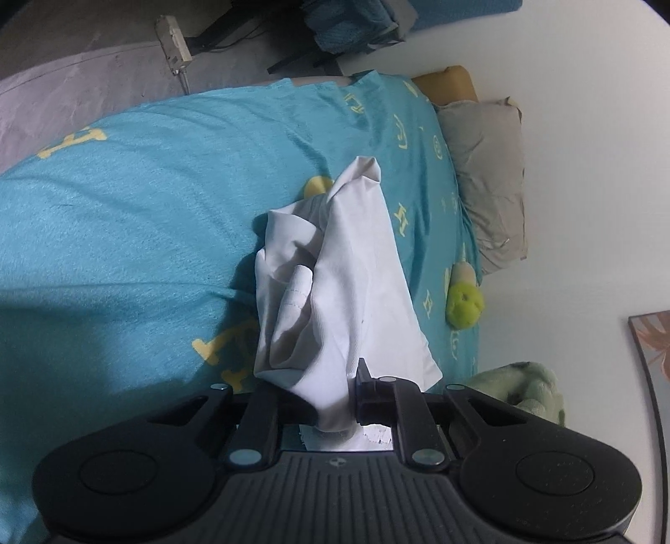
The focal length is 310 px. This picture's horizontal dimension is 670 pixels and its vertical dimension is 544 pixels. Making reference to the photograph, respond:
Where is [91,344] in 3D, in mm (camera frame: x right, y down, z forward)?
(-108, 23, 104)

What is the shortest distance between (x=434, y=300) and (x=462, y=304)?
0.588 ft

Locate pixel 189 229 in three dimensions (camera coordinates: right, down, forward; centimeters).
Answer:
(-8.3, -3.5, 15.8)

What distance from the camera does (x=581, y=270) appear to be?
1206 mm

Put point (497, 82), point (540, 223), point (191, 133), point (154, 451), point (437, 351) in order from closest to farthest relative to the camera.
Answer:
point (154, 451)
point (191, 133)
point (437, 351)
point (497, 82)
point (540, 223)

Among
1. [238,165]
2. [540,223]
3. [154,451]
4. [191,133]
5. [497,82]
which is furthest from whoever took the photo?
[540,223]

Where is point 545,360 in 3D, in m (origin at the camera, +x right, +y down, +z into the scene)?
(0.847, 0.282, 1.056)

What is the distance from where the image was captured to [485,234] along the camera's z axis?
41.97 inches

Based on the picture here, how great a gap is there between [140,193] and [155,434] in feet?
0.43

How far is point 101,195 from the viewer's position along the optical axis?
117mm

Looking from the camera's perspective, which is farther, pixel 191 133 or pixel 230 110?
pixel 230 110

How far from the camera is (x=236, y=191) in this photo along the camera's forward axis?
7.64 inches

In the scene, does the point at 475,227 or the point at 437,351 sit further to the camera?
the point at 475,227

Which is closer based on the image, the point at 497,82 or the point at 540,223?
the point at 497,82

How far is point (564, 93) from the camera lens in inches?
31.21

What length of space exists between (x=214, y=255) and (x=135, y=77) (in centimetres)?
63.5

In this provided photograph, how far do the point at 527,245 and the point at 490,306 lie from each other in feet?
1.25

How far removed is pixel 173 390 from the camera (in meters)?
0.14

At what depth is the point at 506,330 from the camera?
50.36 inches

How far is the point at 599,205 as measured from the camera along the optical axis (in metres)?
0.99

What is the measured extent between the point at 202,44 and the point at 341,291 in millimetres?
841

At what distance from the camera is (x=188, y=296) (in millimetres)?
148

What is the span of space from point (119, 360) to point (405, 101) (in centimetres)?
72.6
